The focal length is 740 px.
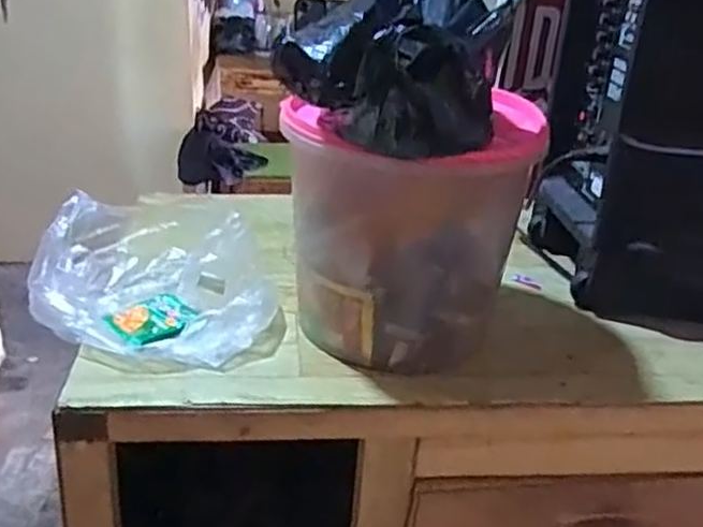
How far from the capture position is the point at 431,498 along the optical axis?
0.754 m

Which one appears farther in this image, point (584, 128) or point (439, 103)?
point (584, 128)

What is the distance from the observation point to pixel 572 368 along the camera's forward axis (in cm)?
79.4

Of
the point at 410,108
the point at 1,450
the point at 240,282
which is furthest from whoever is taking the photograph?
the point at 1,450

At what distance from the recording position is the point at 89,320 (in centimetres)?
75.7

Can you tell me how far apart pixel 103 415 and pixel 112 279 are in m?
0.229

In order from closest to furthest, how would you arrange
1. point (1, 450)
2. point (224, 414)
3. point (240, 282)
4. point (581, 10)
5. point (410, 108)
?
point (410, 108), point (224, 414), point (240, 282), point (581, 10), point (1, 450)

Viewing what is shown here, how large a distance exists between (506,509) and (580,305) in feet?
0.924

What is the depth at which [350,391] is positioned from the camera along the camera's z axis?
28.17 inches

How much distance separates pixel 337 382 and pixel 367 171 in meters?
0.210

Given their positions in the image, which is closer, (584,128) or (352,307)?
(352,307)

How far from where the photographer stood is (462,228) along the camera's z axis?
72.0 cm

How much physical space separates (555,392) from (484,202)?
8.06 inches

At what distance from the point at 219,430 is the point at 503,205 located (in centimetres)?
34.5

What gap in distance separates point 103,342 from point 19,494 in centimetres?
155.9

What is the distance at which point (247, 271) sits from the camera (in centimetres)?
79.2

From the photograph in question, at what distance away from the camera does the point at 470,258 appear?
28.94 inches

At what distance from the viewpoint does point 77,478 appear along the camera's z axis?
696 mm

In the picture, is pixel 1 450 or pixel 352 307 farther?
pixel 1 450

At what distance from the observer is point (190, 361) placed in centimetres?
73.8

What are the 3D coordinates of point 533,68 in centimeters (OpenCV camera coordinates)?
(32.7, -35.1, 133.1)

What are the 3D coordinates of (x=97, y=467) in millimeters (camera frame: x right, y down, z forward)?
(-240, 192, 701)

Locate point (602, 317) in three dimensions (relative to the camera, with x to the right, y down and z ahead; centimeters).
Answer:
(29.9, 6.4, 89.3)
